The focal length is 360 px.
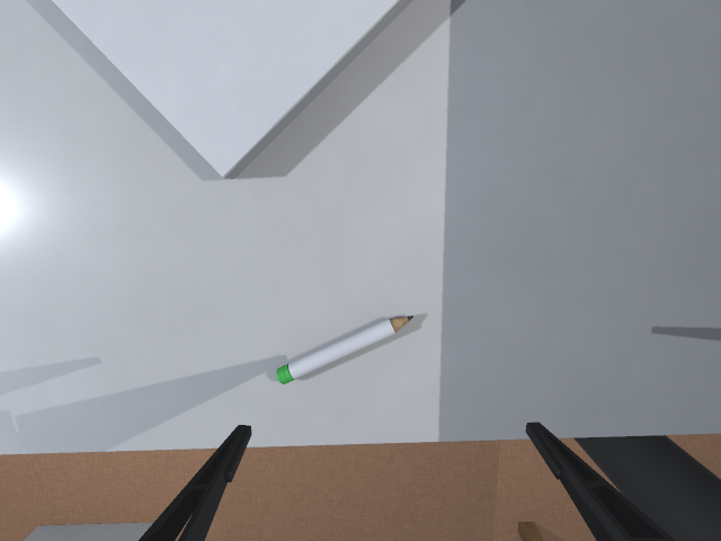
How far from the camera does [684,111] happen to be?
23.6 cm

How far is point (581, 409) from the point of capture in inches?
11.20

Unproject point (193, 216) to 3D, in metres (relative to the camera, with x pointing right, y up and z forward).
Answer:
(-0.115, 0.037, 0.247)

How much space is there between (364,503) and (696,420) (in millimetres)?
1277

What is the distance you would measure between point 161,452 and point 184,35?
142.6cm

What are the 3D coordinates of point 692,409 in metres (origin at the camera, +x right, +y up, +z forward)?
(0.264, -0.111, 0.286)

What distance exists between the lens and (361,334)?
0.258 metres

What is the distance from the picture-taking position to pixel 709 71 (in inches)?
9.08

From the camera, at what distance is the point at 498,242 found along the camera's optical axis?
9.99 inches

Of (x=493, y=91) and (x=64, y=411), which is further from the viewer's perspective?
(x=64, y=411)

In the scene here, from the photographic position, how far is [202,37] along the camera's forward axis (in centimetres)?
20.3

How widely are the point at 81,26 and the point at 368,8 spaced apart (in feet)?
0.528

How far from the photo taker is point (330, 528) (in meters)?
1.329

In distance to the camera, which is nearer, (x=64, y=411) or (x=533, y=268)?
(x=533, y=268)

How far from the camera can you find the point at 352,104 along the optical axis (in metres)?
0.233

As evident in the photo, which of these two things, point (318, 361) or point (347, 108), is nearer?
point (347, 108)

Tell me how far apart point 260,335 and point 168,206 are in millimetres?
110
